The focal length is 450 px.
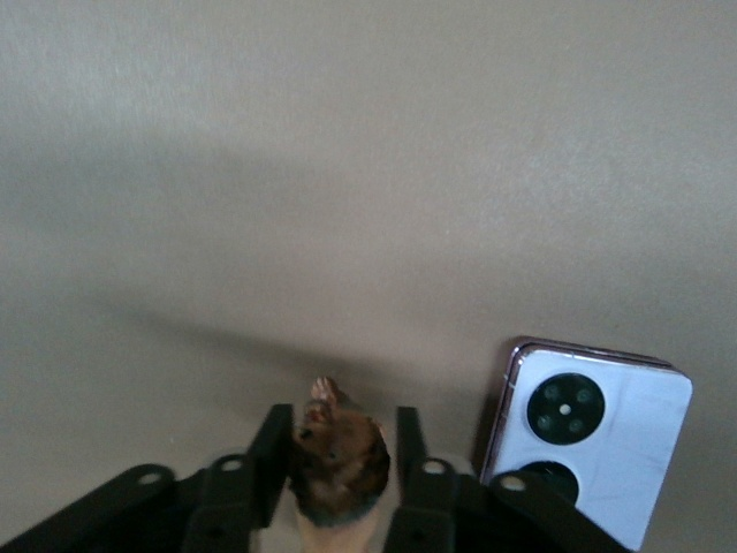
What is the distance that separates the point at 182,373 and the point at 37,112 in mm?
119

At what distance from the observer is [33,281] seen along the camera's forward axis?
7.35 inches

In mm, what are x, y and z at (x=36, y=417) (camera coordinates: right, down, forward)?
(-151, 61, 199)

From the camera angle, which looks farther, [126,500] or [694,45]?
[694,45]

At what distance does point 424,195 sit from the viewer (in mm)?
179

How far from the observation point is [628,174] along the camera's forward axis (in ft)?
0.58

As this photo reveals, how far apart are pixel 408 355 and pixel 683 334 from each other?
118 mm

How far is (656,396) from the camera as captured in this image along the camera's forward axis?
179mm

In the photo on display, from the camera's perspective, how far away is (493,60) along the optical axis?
0.17 metres

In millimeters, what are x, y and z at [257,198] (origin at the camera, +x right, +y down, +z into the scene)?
(-46, -33, 179)

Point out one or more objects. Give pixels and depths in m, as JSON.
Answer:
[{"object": "lion statue", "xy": [339, 453], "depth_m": 0.135}]

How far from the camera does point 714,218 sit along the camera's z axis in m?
0.18

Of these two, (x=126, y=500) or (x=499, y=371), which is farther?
(x=499, y=371)

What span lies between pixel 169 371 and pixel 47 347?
5.4 centimetres

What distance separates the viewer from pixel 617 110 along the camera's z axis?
0.17 m

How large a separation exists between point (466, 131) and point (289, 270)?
0.295 feet

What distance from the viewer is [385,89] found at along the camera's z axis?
17.1 centimetres

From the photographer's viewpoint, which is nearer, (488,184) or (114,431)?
(488,184)
